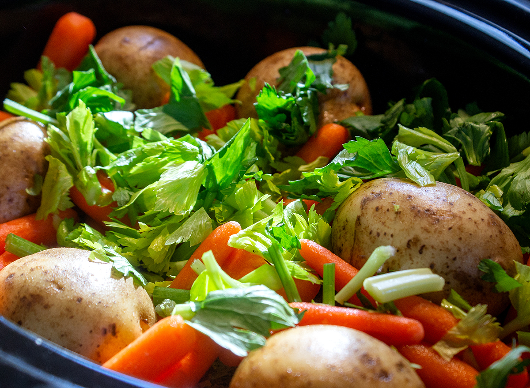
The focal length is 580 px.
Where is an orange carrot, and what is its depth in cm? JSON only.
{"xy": [364, 322], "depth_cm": 22.9}
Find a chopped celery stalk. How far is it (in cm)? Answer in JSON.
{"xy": [403, 284], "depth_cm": 22.8}
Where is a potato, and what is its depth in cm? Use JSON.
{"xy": [427, 235], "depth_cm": 24.2}
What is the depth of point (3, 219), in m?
0.302
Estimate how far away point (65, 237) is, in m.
0.293
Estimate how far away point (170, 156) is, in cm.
29.3
